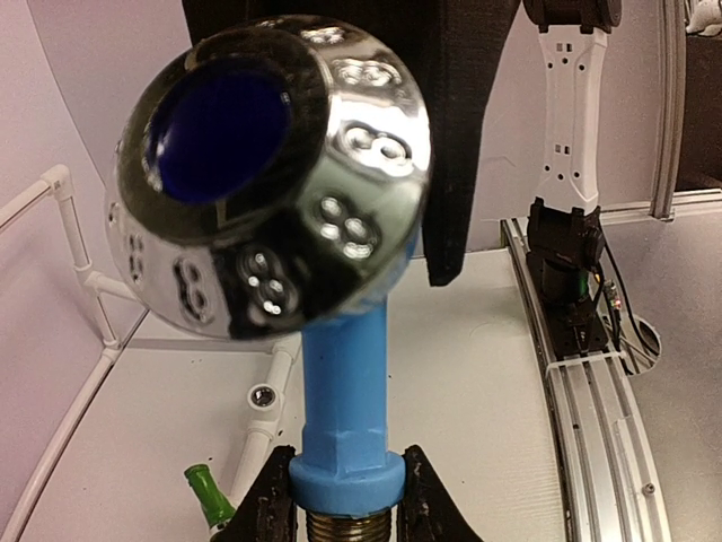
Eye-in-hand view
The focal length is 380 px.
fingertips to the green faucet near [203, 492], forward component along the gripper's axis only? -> Roughly 8.0 centimetres
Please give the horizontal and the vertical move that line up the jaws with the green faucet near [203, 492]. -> Left 11.2 centimetres; down 17.1 centimetres
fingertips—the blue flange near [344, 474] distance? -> Roughly 2.7 centimetres
